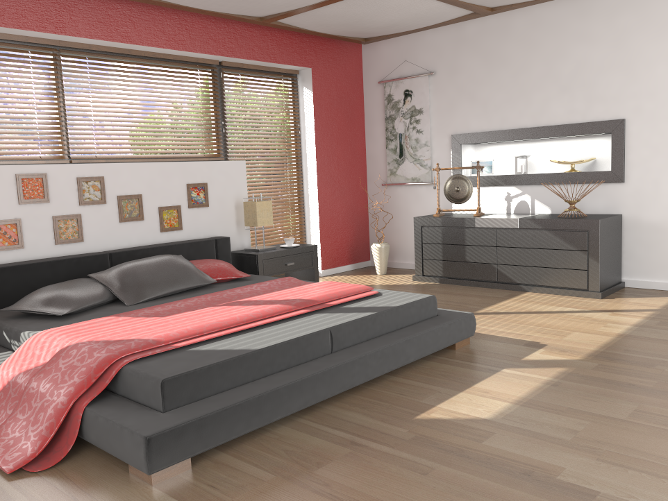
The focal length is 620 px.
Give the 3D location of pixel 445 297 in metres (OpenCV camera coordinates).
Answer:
(0.91, 0.38, 5.04)

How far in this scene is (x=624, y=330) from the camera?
3.80 metres

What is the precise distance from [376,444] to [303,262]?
3143mm

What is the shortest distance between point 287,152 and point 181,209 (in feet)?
5.12

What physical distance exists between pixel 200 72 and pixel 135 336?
132 inches

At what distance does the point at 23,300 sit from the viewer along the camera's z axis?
3.52m

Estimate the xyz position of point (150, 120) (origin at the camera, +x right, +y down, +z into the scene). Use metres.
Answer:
(-1.51, -1.07, 5.05)

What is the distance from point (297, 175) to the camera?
630cm

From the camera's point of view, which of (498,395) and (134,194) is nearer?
(498,395)

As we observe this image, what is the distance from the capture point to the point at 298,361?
279 cm

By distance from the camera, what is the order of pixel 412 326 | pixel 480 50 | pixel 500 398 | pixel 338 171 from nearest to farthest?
pixel 500 398
pixel 412 326
pixel 480 50
pixel 338 171

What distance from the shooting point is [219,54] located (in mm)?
5295

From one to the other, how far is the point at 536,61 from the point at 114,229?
381 cm

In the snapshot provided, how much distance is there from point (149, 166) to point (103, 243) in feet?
2.31

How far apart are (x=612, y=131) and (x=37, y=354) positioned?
4493 mm

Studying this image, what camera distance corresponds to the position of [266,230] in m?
6.04

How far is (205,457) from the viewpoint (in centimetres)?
231

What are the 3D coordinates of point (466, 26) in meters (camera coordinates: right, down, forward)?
(1.24, -2.11, 5.81)

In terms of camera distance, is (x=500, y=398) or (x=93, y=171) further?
(x=93, y=171)

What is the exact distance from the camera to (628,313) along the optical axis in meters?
4.23

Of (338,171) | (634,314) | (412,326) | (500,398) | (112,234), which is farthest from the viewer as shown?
(338,171)

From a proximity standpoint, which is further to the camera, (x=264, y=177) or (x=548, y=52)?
(x=264, y=177)

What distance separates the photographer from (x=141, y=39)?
187 inches
